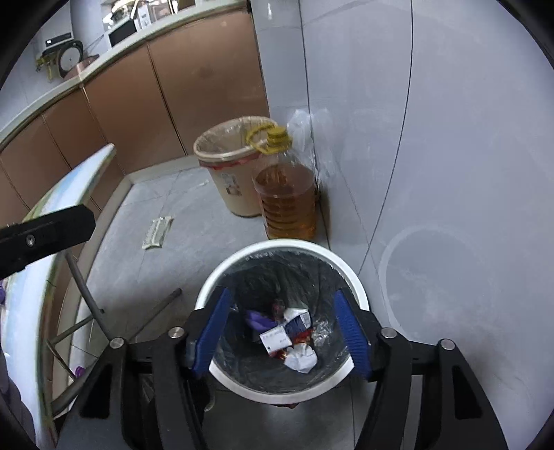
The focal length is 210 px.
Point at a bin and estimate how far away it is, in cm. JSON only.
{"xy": [297, 272], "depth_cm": 37.4}
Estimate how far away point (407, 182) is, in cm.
15.7
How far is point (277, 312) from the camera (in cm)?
44.2
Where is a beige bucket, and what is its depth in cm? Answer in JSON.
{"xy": [220, 147], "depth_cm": 68.4}
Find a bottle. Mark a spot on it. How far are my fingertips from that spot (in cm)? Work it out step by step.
Where the fingertips would meet: pixel (283, 294), depth ≈ 12.9 cm
Bottle: pixel (283, 183), depth ≈ 50.8 cm
Ahead = object depth − fingertip depth = 50.8 − 12.9 = 37.9 cm
Right of the fingertips ≈ 0.3 cm
Down from the fingertips ≈ -16.3 cm
Distance = √(ahead² + right² + down²) = √(37.9² + 0.3² + (-16.3)²) = 41.3 cm
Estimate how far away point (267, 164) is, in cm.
56.7
